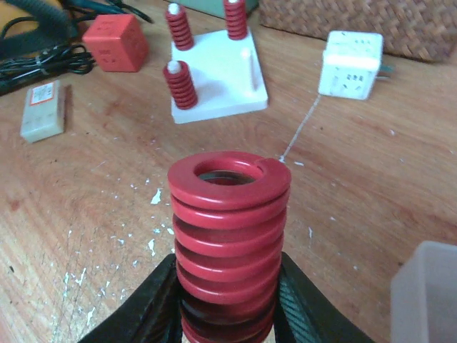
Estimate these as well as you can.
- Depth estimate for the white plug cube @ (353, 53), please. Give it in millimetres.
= 295
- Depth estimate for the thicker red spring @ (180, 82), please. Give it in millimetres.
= 307
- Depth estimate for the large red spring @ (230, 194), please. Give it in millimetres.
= 58
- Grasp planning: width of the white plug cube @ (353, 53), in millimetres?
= 59
